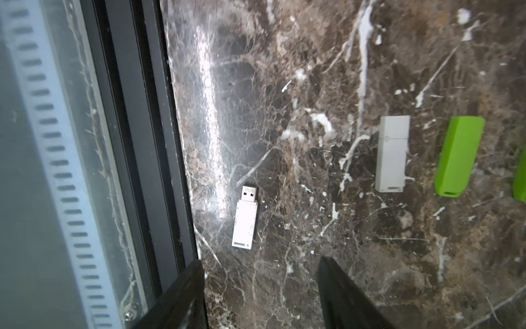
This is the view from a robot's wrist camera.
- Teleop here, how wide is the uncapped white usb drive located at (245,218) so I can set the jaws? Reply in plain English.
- The width of the uncapped white usb drive located at (245,218) is 1.8 centimeters.
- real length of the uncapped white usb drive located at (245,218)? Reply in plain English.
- The estimated length of the uncapped white usb drive located at (245,218) is 5.6 centimeters.
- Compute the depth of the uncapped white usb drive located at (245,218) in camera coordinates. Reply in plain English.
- The picture puts the uncapped white usb drive located at (245,218) at a depth of 16.0 centimeters.
